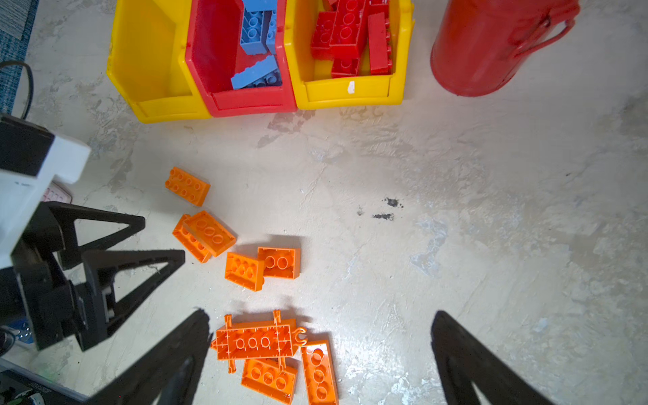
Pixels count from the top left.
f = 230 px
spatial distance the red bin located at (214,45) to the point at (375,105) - 21.7 cm
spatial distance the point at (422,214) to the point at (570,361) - 17.8 cm
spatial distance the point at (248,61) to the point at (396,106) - 21.8 cm
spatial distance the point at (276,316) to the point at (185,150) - 26.2 cm
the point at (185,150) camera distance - 34.4 cm
